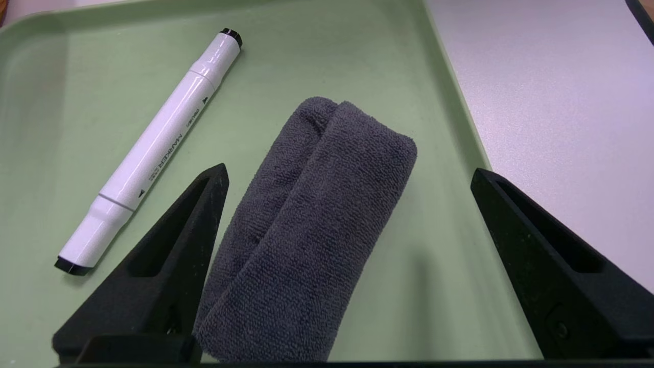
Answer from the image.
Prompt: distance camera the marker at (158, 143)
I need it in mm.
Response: The camera is 168 millimeters from the marker at (158, 143).

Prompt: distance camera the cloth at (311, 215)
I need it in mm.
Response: The camera is 121 millimeters from the cloth at (311, 215).

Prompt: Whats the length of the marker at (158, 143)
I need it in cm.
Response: It's 15 centimeters long.

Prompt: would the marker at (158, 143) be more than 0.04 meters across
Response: No

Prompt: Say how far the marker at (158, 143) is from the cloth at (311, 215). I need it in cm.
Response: Best guess: 10 centimeters.

